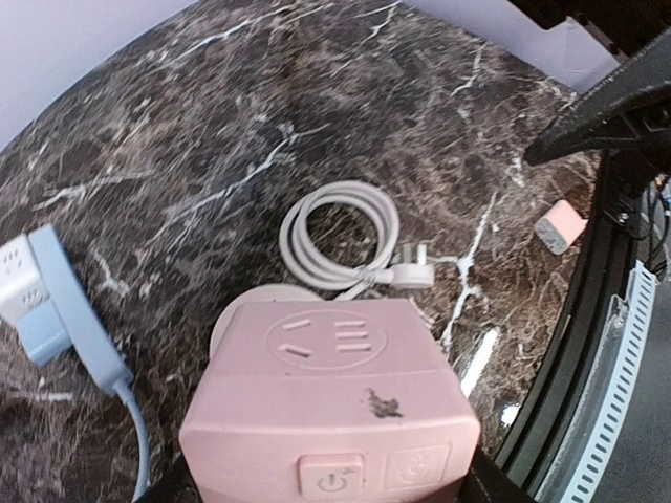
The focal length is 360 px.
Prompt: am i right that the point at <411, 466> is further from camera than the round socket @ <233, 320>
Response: No.

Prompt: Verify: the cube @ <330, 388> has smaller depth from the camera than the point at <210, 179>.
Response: Yes.

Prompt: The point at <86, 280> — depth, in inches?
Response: About 11.5 in.

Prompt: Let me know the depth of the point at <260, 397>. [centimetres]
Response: About 6.7 cm.

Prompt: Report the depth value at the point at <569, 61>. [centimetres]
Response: About 47.7 cm.

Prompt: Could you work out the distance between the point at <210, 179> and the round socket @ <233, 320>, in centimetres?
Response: About 27.6 cm.

